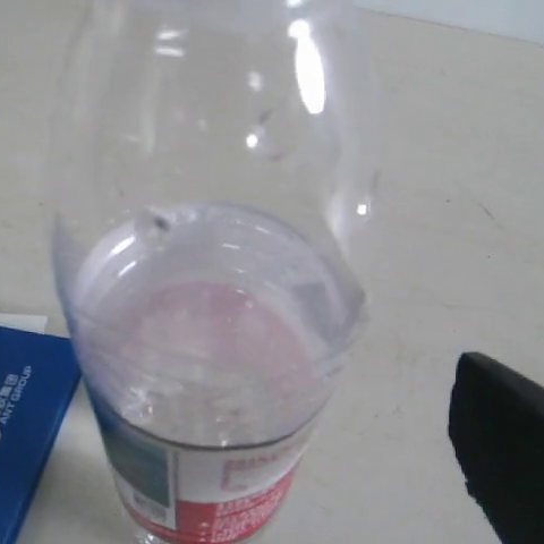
**Question:** How far in front of the end effector tip, along its axis, is the bottle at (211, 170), in mm? Just the number.
**Answer:** 242

**Question:** Could you tell me how far to the left or right the bottle is from the fingers, in mm? Just the number. Positive means right.
**Answer:** -7

